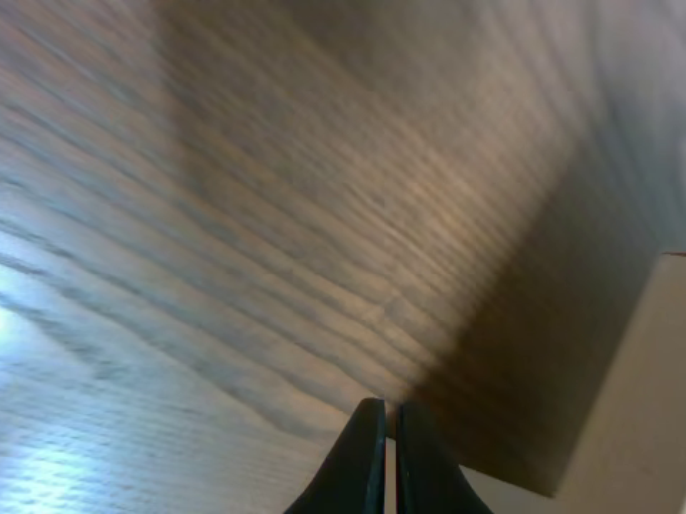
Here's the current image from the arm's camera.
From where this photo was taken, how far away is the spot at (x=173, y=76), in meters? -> It's about 0.151 meters away.
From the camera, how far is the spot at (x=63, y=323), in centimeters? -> Estimated at 16.1 centimeters.
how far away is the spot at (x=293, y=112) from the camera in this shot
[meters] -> The camera is 0.168 meters from the spot at (x=293, y=112).
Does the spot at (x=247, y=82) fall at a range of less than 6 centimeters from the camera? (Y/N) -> N
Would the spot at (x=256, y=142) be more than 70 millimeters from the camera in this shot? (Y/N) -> Y
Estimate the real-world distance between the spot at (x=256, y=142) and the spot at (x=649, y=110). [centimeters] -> Roughly 21.7 centimeters in a straight line.
